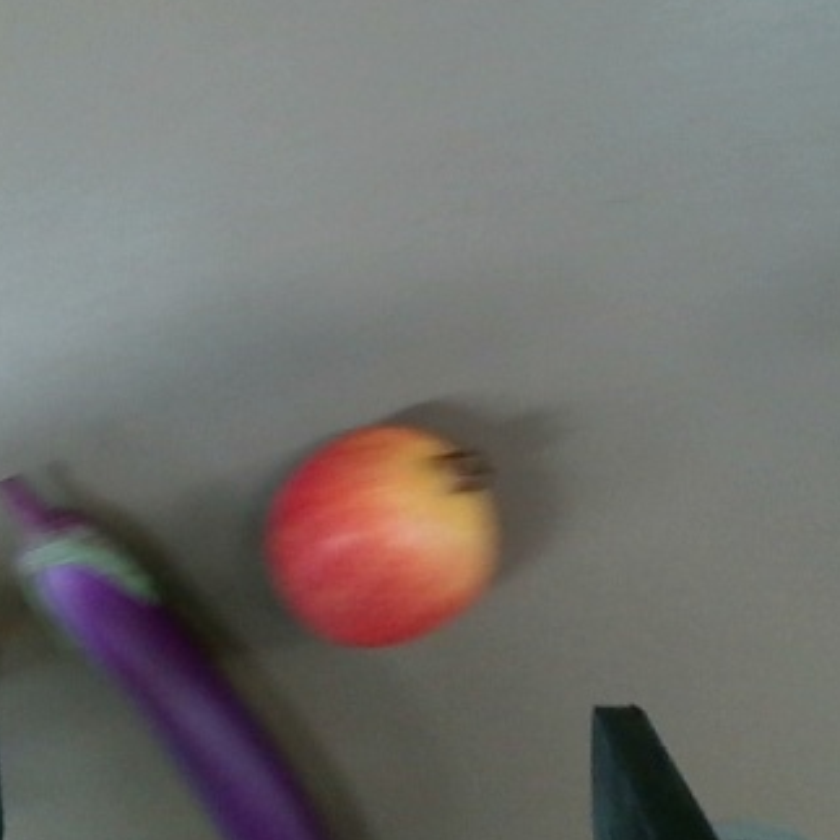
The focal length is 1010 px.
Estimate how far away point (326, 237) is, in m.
0.381
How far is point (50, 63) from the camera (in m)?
0.390
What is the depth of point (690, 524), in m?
0.374
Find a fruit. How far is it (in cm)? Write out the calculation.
Position in the image: (383, 537)
Edge pixels: (266, 553), (495, 517)
Size in the image = sqrt((495 - 266)^2 + (553 - 517)^2) = 232 px
Physical size: about 8.1 cm
Distance from the camera = focal length * physical size / size in the image = 1010 * 8.1 / 232 = 35.3 cm
